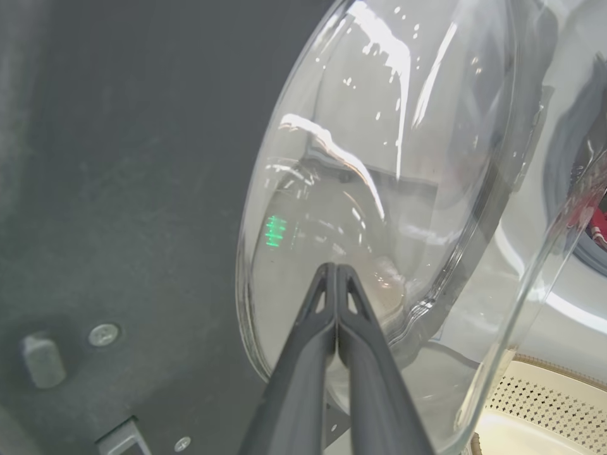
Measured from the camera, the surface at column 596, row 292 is 335 millimetres away.
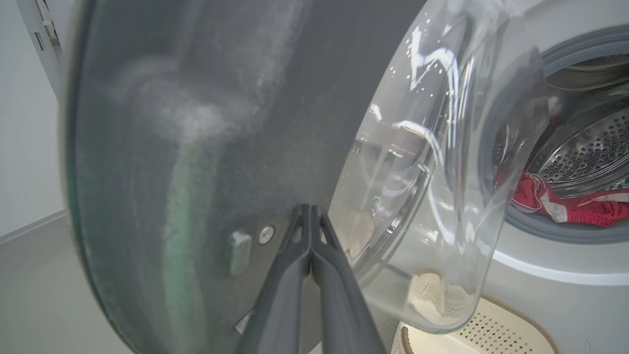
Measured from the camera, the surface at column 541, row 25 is 263 millimetres away.
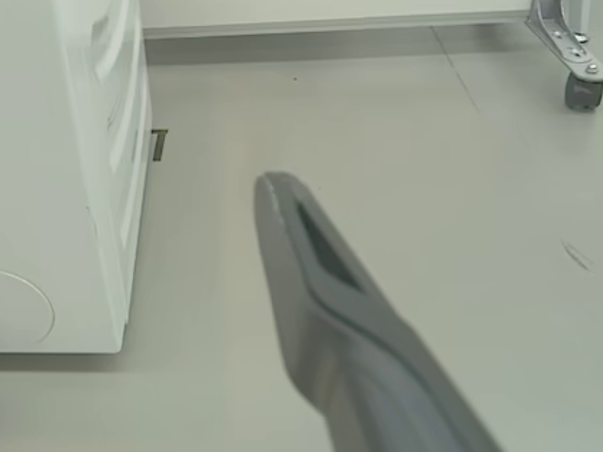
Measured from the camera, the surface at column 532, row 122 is 920 millimetres away.
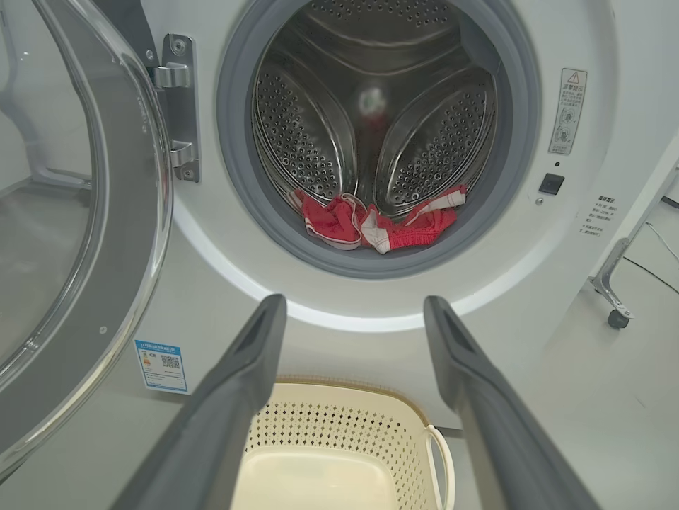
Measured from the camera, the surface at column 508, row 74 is 276 millimetres away.
